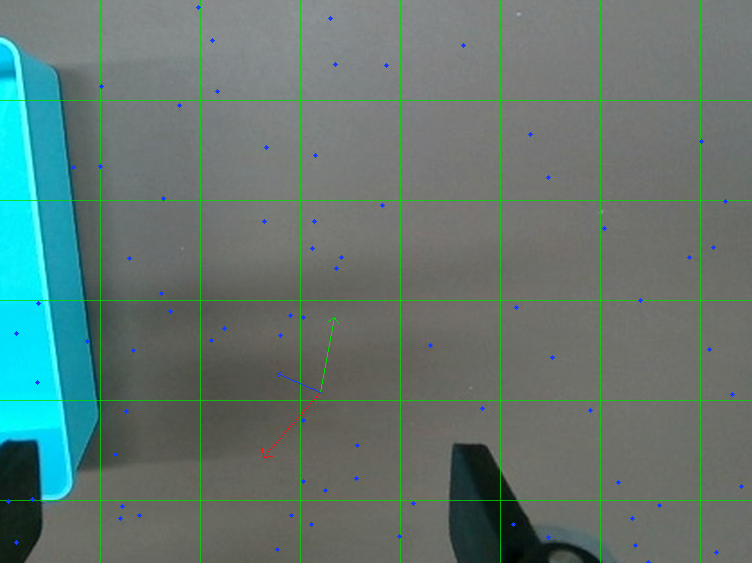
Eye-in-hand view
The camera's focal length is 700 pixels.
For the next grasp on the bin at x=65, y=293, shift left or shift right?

left

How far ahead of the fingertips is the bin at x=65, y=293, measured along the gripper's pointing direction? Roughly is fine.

25 cm

